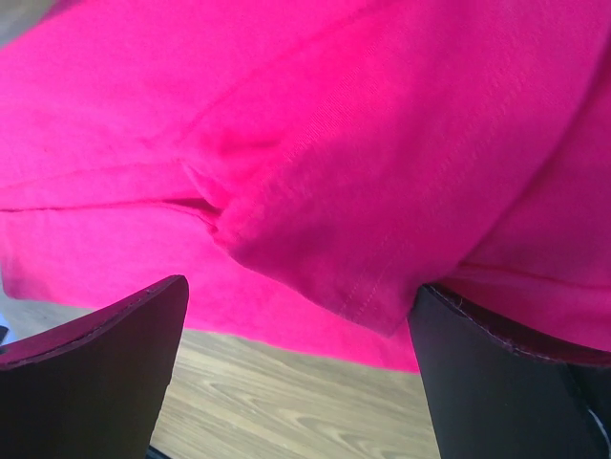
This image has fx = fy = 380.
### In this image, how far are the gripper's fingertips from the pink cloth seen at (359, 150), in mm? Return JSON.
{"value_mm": 56}

